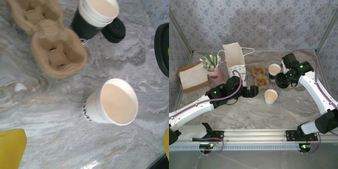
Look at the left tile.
The estimated depth of the spot at pixel x=1, y=85 from the camera is 27.8 cm.
The brown carrier at x=57, y=53 appears at a camera distance of 32.6 cm.
In this image, the depth of the spot at pixel x=104, y=151 is roughly 32.5 cm.
From where the picture was taken, the spot at pixel x=89, y=134 is about 32.3 cm away.
Looking through the camera, the spot at pixel x=2, y=130 is about 25.6 cm away.
